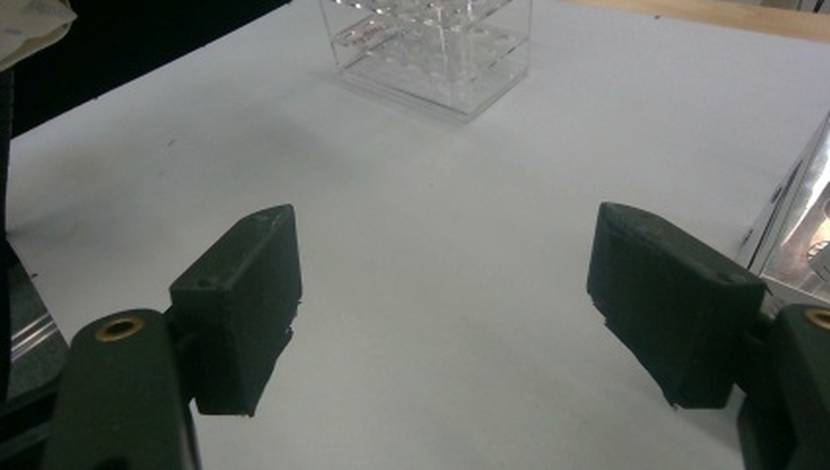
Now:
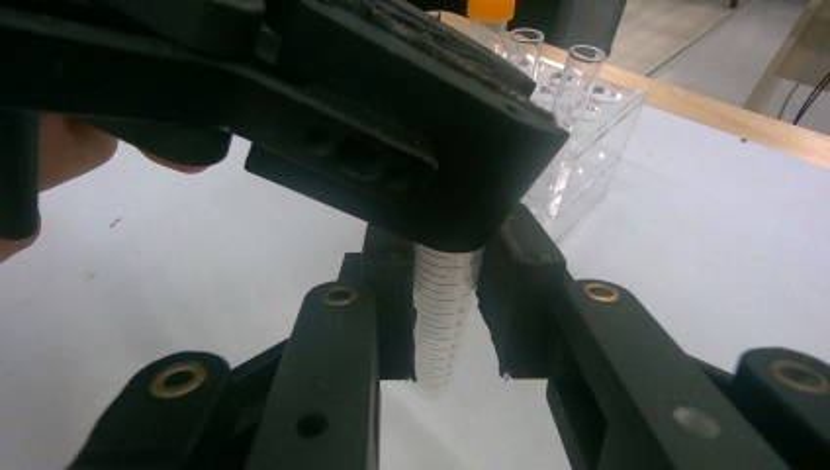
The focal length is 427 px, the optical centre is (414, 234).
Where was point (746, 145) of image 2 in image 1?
[662, 22]
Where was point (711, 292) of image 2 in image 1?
[598, 124]
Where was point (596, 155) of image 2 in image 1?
[507, 38]
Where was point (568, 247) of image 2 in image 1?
[493, 111]
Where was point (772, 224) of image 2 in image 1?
[662, 73]
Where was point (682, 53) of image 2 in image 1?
out of view
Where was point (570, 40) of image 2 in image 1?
out of view
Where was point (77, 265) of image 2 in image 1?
[151, 168]
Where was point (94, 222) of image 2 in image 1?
[158, 144]
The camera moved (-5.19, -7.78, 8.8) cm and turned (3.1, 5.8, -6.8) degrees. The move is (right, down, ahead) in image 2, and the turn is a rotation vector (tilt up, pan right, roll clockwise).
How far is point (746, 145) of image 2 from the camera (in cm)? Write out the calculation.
Same point in image 1: (662, 22)
Lens distortion: small
Corrected for the turn = (662, 22) rotated by (-3.1, -5.8, 6.8) degrees = (622, 86)
Shift in x = 622 - 746 = -124 px
Pixels from centre = 622 - 414 = 208 px
Depth = (focal length * move right - pixels from centre * move ahead) / shift = (427 * (-5.19) - 208 * 8.8) / (-124) = (-2216.13 - 1830.4) / (-124) = -4046.53 / (-124) = 32.6 cm
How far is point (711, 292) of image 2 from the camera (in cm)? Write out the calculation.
Same point in image 1: (598, 124)
Lens distortion: small
Corrected for the turn = (598, 124) rotated by (-3.1, -5.8, 6.8) degrees = (557, 171)
Shift in x = 557 - 711 = -154 px
Pixels from centre = 557 - 414 = 143 px
Depth = (focal length * move right - pixels from centre * move ahead) / shift = (427 * (-5.19) - 143 * 8.8) / (-154) = (-2216.13 - 1258.4) / (-154) = -3474.53 / (-154) = 22.6 cm
